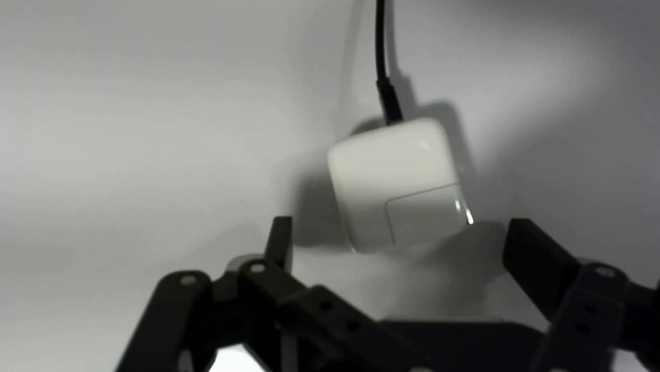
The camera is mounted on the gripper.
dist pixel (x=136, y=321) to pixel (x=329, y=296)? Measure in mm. Approximately 129 mm.
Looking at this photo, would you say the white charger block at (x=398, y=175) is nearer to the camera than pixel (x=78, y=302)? Yes.
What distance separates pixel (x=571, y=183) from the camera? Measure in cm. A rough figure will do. Approximately 16 cm.
